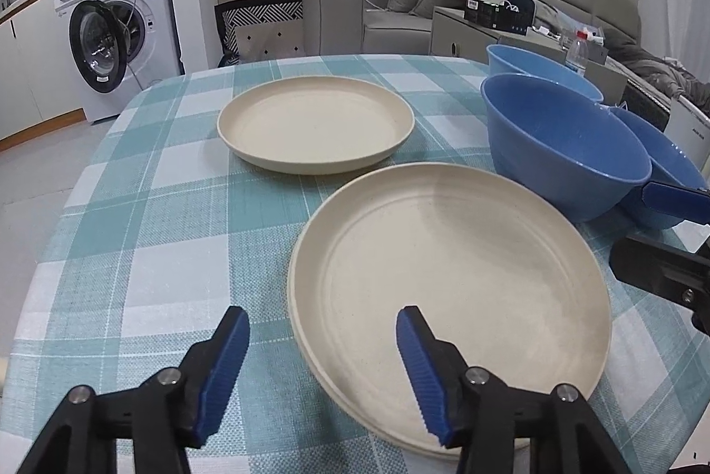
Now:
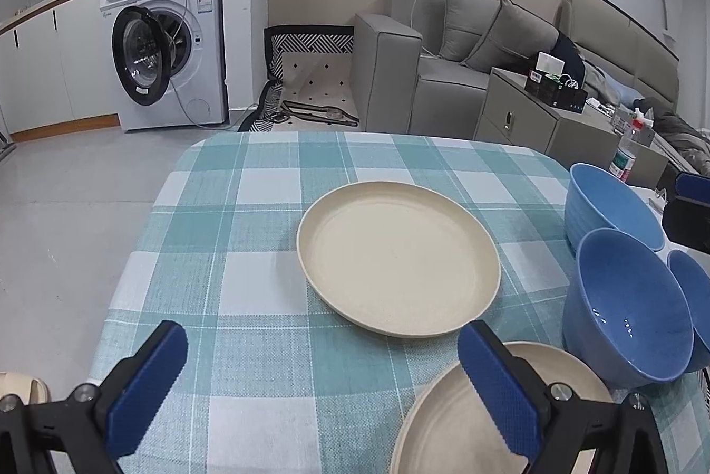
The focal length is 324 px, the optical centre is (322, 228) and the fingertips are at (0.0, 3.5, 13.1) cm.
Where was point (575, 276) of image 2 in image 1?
[489, 109]
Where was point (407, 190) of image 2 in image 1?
[325, 81]
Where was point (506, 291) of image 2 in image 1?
[431, 147]
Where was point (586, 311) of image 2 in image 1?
[506, 127]
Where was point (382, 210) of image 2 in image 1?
[303, 99]
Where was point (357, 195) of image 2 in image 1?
[279, 90]
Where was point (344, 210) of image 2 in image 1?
[267, 101]
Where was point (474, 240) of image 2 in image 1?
[388, 105]
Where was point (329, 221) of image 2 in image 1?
[252, 109]
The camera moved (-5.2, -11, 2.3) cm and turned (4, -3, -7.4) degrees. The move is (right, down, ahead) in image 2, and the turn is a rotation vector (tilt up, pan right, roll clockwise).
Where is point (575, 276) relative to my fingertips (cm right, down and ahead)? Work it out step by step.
In image 1: (489, 109)
Lens distortion: too large to triangulate
Depth ≈ 20.2 cm
Right of the camera ≈ 20.5 cm
Down from the camera ≈ 4.0 cm
Offset = (right, down, depth) - fingertips = (20.5, 4.0, 20.2) - (0.0, 3.5, 13.1) = (20.5, 0.5, 7.1) cm
Between the fingers? no
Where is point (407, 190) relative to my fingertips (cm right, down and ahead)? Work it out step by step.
In image 1: (325, 81)
Lens distortion: too large to triangulate
Depth ≈ 36.5 cm
Right of the camera ≈ 9.8 cm
Down from the camera ≈ -4.4 cm
Offset = (right, down, depth) - fingertips = (9.8, -4.4, 36.5) - (0.0, 3.5, 13.1) = (9.8, -7.9, 23.4) cm
Between the fingers? no
